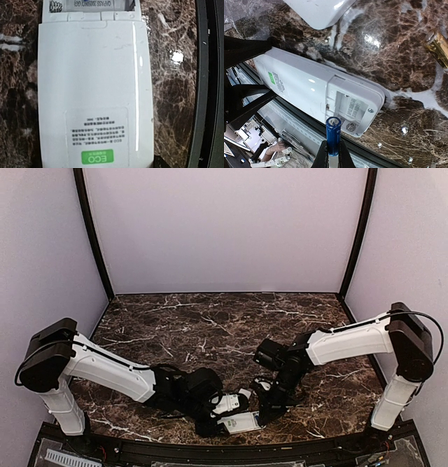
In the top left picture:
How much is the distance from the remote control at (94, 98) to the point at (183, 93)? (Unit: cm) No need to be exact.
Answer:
6 cm
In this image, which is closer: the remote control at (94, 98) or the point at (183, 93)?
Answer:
The remote control at (94, 98)
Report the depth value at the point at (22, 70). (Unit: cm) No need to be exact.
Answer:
10 cm
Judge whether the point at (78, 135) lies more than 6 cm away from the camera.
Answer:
Yes
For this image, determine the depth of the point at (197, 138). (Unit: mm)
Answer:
115 mm
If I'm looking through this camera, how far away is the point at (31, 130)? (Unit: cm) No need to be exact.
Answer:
10 cm
